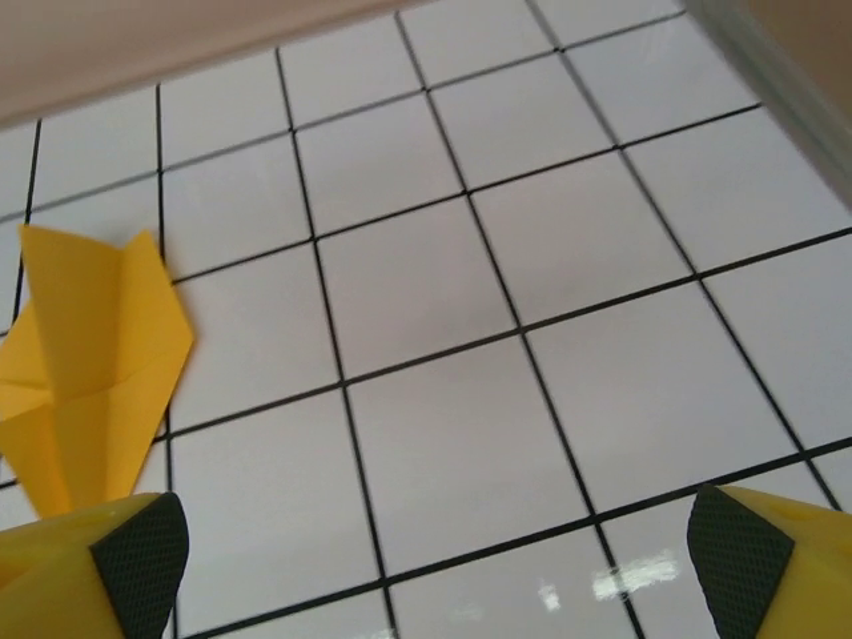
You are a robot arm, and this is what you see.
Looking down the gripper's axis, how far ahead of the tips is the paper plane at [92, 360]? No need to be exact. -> 19 centimetres
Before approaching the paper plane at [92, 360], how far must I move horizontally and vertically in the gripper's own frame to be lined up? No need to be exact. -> left by 19 centimetres / down by 8 centimetres
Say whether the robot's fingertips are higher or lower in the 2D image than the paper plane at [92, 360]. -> lower
